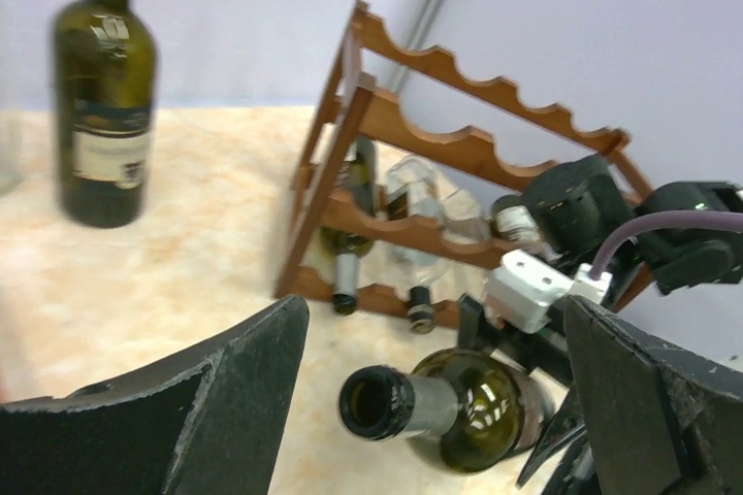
**Question:** If the next step is backing off from the green wine bottle seen at (103, 41), which way, right or left in the camera image, should the gripper head?
**Answer:** right

**Question:** Someone directly behind the camera, looking where it looks, wants to face the green wine bottle seen at (103, 41). Should they turn left or right?
**Answer:** left

